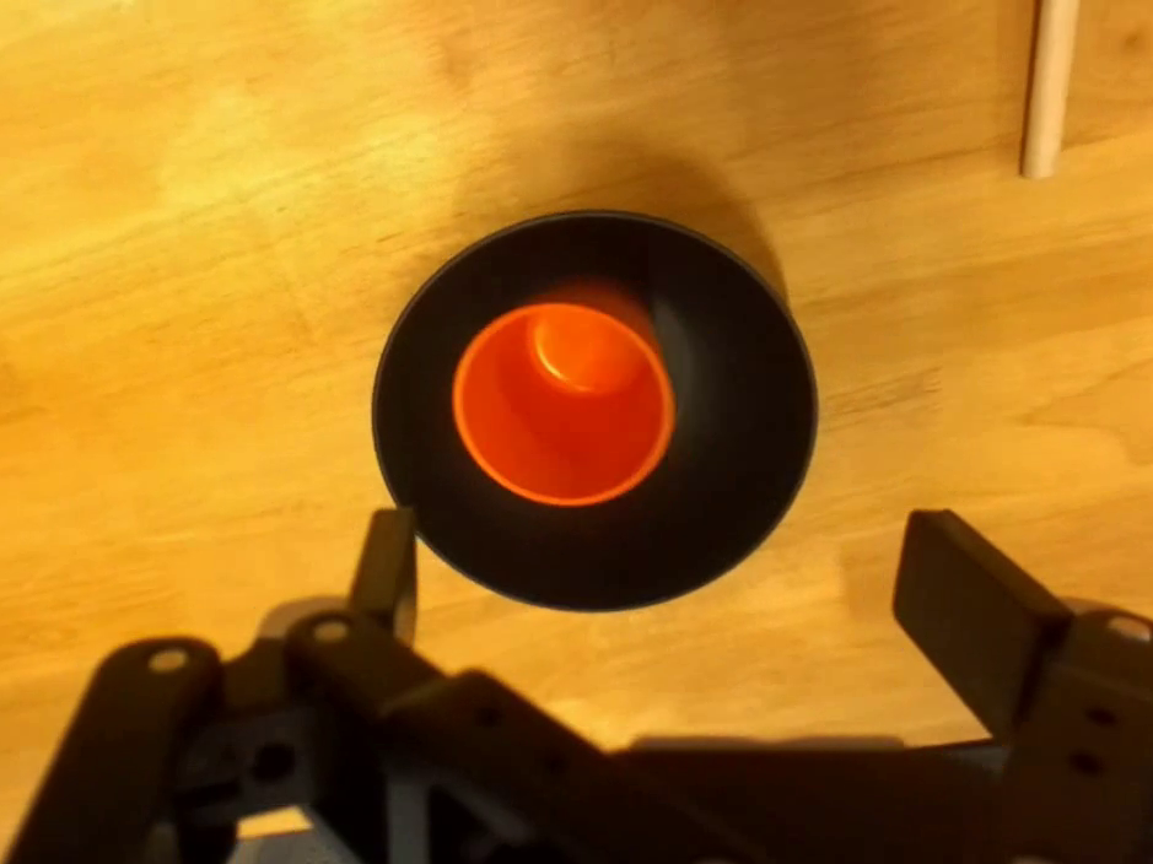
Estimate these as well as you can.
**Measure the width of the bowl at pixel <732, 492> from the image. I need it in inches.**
6.8 in

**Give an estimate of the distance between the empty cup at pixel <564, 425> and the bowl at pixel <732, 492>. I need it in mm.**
78 mm

